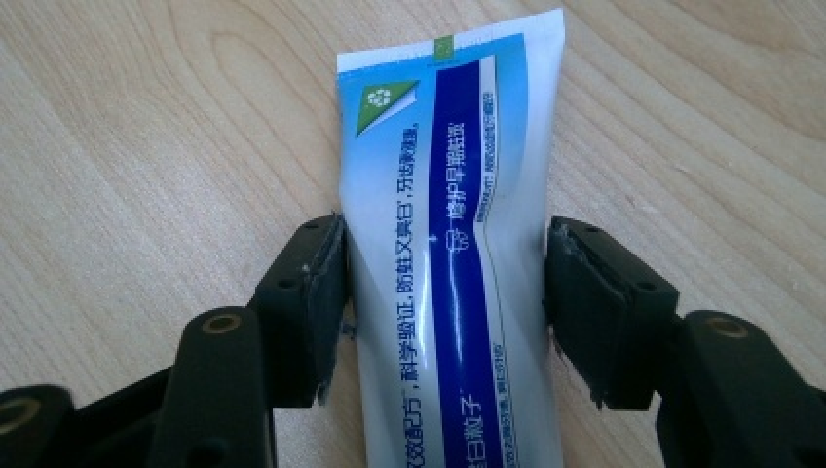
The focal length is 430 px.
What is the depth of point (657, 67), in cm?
11.9
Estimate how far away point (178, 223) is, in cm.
11.0
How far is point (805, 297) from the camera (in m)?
0.112
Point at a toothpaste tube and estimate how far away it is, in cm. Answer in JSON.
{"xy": [445, 98], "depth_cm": 9.8}
